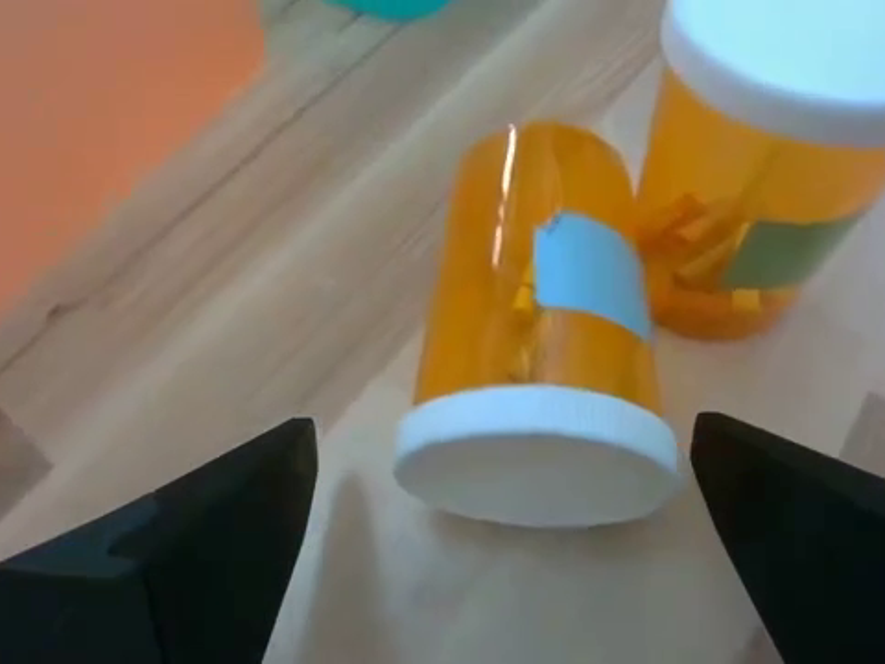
Input: If a push sent the standing bottle at <801, 166> sliding toward the fallen bottle at <537, 351>, which direction would it head from the camera's viewpoint, right or left?
[a] left
[b] right
Output: a
Input: Rotate the picture 90 degrees clockwise: which edge, bottom or top, is the standing bottle at <801, 166> now closer to?
[a] top
[b] bottom
Output: b
